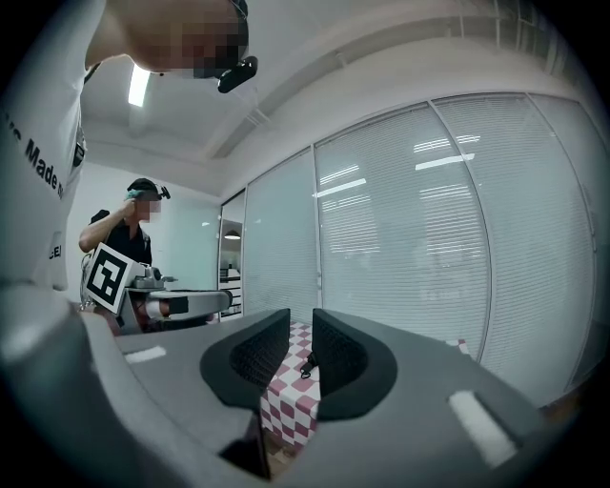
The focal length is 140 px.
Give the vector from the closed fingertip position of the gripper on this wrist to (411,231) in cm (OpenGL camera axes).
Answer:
(70.6, 12.7, -72.2)

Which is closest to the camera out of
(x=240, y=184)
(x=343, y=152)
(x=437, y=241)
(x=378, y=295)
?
(x=437, y=241)

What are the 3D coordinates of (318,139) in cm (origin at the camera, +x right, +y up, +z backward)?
(14.5, 113.4, -139.1)

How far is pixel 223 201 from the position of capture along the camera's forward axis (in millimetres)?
2672

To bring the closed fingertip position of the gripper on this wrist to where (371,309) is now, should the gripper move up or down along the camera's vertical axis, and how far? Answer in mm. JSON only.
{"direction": "down", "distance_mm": 429}

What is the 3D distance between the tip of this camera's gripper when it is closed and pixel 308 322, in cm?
133.4

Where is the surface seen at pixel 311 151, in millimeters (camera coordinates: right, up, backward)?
(62, 1026, -1461)

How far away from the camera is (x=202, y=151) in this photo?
8.279 ft

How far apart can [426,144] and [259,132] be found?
102.29 inches

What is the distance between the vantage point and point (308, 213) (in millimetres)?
1385

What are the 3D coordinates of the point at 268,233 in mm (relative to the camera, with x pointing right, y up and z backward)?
(-451, 100, -1704)

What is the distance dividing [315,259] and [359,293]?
18.78 inches

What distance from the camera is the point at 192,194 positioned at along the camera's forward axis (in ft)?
7.919

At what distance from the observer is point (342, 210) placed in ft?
3.804

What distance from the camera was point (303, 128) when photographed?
1.567 metres

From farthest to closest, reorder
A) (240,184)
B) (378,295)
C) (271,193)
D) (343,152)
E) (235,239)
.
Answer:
1. (235,239)
2. (240,184)
3. (271,193)
4. (343,152)
5. (378,295)

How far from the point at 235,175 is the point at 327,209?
219.8cm

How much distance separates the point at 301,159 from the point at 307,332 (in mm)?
1763

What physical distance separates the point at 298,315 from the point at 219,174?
341.1 centimetres

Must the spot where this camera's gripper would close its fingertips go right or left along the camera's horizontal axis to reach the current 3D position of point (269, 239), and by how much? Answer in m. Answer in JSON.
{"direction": "left", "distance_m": 0.426}

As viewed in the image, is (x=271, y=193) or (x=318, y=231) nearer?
(x=318, y=231)

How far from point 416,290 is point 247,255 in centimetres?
192.3

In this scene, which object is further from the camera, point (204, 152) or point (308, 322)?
point (204, 152)

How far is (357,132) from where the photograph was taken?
3.750 ft

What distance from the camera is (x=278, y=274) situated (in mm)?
1523

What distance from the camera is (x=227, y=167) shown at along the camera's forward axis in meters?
2.856

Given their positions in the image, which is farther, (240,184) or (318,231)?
(240,184)
